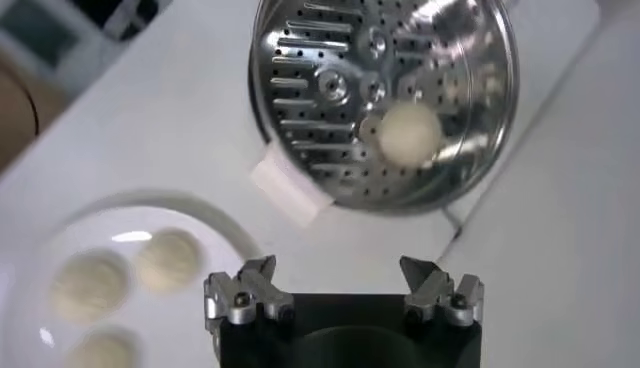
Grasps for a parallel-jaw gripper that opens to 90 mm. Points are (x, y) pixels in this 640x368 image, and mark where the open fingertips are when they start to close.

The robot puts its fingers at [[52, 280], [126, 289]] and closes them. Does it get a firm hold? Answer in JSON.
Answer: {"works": true}

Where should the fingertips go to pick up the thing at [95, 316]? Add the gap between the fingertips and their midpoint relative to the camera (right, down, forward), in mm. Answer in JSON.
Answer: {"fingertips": [[61, 266], [118, 309]], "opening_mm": 90, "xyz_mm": [-308, 137, 429]}

